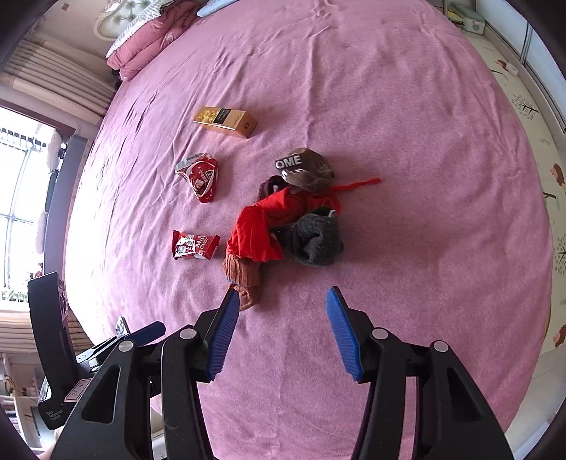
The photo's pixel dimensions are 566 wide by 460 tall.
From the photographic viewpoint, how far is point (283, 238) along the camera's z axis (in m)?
0.215

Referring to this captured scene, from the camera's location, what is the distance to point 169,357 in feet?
0.204

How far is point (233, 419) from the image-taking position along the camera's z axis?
25.4 centimetres

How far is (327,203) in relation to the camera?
23.1 cm

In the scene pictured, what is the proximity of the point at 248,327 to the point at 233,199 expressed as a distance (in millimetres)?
182

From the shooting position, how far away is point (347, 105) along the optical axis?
0.257m

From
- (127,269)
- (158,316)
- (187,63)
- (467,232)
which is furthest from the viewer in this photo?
(187,63)

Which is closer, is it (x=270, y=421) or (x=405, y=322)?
(x=405, y=322)

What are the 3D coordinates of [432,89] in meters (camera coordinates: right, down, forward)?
(0.220, -0.217, 0.203)

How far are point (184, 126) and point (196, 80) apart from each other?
18.6 centimetres

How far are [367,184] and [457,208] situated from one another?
11.4cm

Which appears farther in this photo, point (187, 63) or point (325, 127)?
point (187, 63)

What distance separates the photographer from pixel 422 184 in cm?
20.5

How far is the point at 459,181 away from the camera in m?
0.185

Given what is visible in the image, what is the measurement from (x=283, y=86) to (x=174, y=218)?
30.7 centimetres

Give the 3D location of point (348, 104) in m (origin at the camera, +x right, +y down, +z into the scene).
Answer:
(0.095, -0.189, 0.256)

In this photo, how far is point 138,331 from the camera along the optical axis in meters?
0.188

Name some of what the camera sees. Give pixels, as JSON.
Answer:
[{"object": "patterned play mat", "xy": [537, 117]}]
